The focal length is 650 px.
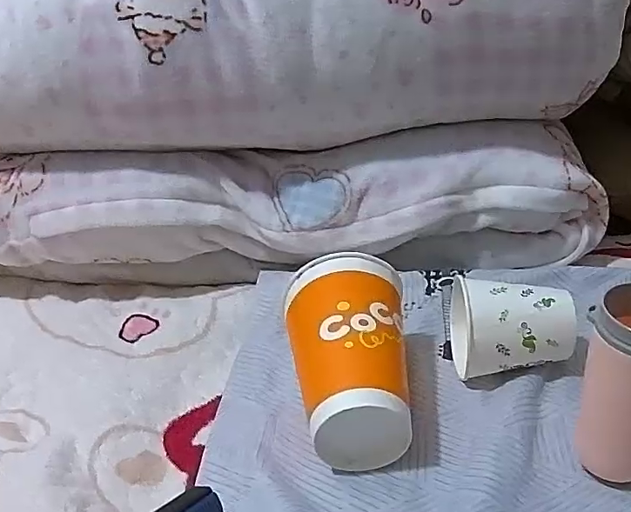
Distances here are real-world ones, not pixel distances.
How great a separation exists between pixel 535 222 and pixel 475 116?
112mm

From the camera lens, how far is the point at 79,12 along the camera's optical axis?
50.5 cm

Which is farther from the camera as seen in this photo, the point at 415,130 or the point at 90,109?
the point at 415,130

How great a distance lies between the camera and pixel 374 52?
0.509 m

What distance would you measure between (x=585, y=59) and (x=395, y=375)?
13.44 inches

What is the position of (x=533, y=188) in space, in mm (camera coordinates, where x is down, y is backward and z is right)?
(-63, -552, 190)

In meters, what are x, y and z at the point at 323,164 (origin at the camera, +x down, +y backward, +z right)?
(-0.084, -0.592, 0.006)

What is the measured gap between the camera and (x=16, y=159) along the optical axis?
1.931 ft

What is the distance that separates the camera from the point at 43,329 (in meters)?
0.564

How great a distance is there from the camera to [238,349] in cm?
53.8

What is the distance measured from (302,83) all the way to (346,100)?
40mm

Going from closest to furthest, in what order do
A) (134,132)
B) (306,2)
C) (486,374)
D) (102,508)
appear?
(102,508)
(486,374)
(306,2)
(134,132)

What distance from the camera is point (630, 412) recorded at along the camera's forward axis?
318 millimetres

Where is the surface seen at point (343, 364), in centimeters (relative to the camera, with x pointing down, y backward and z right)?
(6.4, -38.3, 1.6)

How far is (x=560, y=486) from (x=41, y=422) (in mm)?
378

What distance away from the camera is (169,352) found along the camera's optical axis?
0.533 m

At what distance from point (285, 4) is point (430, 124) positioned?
0.174 metres

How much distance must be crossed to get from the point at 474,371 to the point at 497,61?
0.262m

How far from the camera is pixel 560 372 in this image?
1.476 ft

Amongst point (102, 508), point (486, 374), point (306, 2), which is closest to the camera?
point (102, 508)

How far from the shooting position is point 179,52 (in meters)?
0.512

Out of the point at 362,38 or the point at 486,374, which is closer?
the point at 486,374
